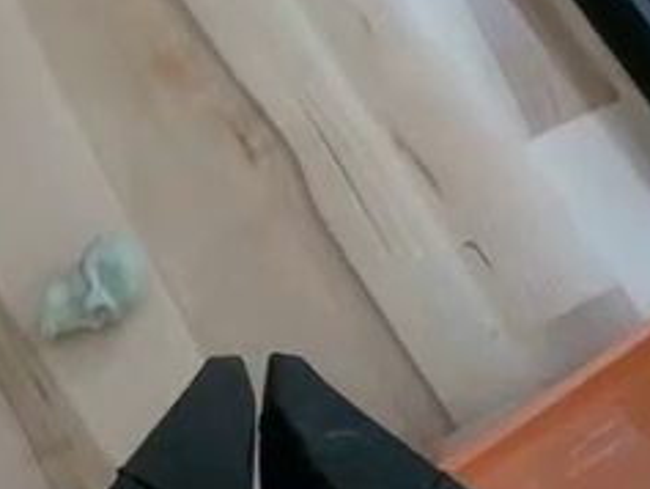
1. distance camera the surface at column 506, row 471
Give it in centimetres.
Roughly 25.9 cm.
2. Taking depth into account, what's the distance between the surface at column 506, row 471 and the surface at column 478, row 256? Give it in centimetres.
The distance is about 6.6 cm.
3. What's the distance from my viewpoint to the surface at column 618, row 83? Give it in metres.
Depth: 0.328 m.
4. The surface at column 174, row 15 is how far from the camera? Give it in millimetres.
It's about 292 mm away.
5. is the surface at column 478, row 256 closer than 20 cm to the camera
No
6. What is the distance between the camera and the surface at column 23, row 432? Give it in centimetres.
That's 22.9 cm.
